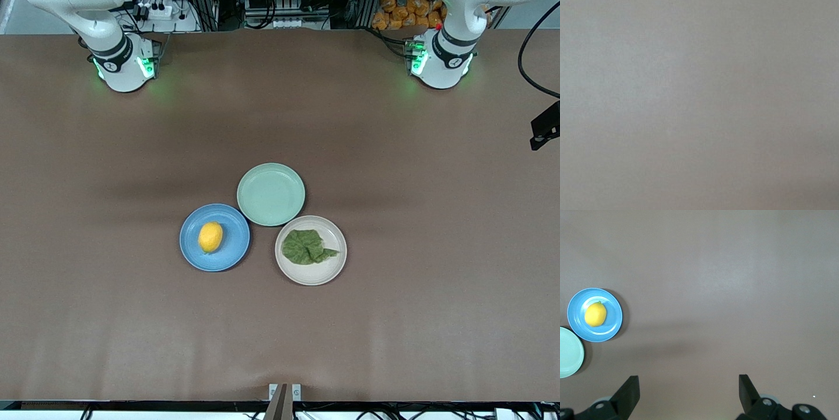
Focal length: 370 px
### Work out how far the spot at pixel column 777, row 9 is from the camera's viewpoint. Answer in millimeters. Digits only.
609

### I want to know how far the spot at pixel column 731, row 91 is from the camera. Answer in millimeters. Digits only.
619

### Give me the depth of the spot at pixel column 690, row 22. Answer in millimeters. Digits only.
622

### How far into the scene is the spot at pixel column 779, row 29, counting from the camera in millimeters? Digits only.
610

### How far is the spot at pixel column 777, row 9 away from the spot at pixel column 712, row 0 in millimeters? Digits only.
107

